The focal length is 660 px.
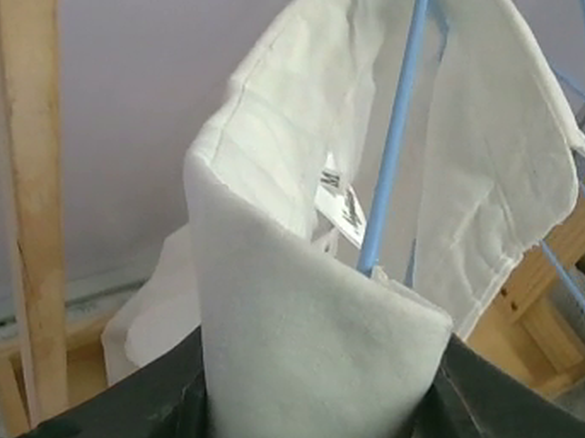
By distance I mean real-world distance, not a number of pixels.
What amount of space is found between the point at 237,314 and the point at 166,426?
28 millimetres

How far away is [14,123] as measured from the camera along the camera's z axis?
0.230m

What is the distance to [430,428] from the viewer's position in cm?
9.2

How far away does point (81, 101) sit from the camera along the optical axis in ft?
1.660

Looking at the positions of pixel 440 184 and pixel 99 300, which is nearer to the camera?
pixel 440 184

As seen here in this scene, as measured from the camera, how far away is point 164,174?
2.028 ft

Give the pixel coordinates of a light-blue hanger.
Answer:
[396,128]

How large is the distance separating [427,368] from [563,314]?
710mm

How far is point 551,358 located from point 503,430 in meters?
0.737

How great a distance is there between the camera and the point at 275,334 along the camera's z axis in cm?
10.1

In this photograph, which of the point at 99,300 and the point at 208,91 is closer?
the point at 208,91

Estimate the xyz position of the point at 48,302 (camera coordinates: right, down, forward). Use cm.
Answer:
(-11.2, 3.9, 31.4)

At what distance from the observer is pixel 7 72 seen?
21.5cm

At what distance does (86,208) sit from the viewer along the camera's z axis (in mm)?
601

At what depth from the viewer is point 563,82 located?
879 mm

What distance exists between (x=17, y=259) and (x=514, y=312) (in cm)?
61.4

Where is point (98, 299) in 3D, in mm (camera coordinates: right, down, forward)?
(-192, 80, 675)

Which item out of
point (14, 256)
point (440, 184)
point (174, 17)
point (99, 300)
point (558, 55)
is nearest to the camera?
point (440, 184)
